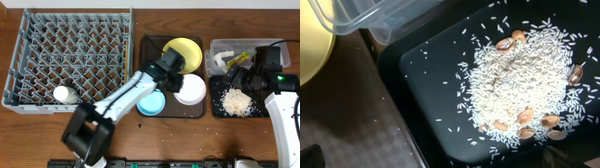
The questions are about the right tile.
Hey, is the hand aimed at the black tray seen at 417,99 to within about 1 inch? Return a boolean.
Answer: False
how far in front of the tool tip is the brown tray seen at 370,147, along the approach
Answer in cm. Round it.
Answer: 16 centimeters
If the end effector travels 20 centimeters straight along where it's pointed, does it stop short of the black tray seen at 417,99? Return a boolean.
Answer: False
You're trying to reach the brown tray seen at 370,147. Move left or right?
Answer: Left
